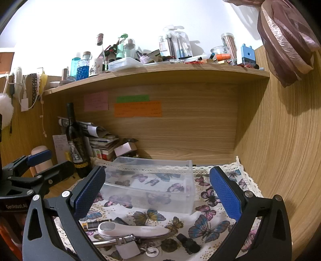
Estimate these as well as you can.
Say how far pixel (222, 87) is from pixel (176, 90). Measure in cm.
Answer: Best guess: 18.8 cm.
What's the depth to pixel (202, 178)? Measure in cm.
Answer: It's roughly 39.4 cm from the lens.
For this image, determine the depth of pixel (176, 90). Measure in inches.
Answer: It's about 17.7 in away.
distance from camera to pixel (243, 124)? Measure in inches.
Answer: Its depth is about 14.7 in.
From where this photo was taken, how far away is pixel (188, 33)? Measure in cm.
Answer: Its depth is about 39.3 cm.
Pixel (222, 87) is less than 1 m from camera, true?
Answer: yep
